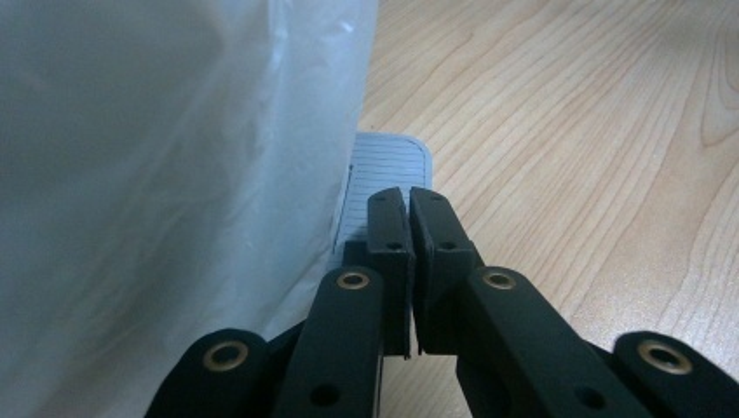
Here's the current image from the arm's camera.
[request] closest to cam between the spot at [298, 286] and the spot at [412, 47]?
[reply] The spot at [298, 286].
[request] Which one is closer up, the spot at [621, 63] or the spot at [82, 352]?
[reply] The spot at [82, 352].
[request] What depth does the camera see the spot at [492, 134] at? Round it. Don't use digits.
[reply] Eighteen centimetres.
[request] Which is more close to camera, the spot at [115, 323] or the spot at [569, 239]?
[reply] The spot at [115, 323].
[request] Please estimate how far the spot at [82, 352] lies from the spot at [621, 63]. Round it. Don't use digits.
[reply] Twenty-seven centimetres.
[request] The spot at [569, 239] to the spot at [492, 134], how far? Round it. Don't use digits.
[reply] Six centimetres.
